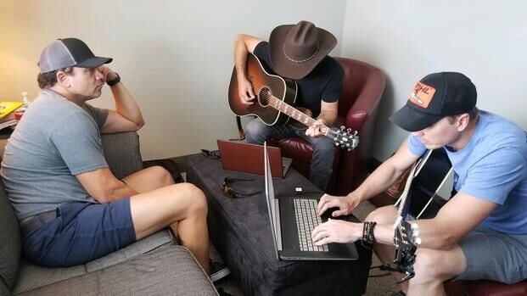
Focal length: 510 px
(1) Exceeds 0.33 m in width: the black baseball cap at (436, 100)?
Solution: no
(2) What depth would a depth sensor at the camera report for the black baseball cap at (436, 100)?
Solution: Close to 1.67 m.
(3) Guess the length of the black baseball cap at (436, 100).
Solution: Probably 0.30 m.
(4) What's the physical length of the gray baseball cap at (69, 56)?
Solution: It comes to about 0.27 m.
